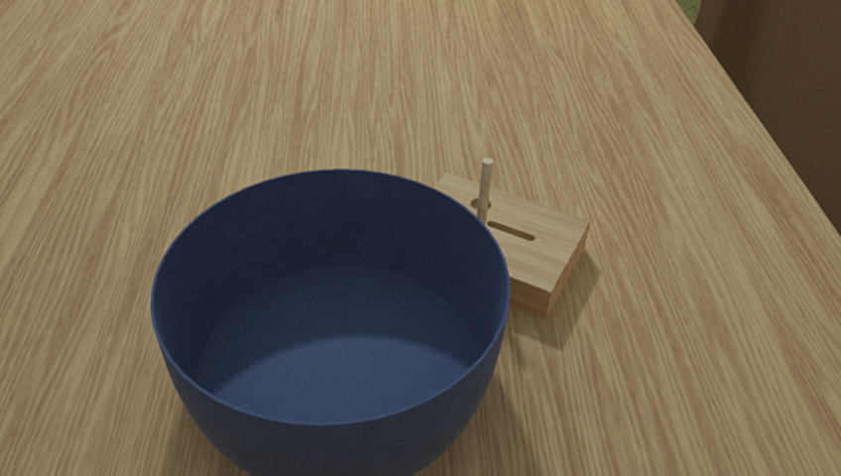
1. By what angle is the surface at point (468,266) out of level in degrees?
85
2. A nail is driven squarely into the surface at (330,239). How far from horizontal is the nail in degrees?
11
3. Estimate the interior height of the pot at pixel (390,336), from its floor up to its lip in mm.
77
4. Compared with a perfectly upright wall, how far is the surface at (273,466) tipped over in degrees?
7
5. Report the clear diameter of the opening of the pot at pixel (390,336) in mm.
192
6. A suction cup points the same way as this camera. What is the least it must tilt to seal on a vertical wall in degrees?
42
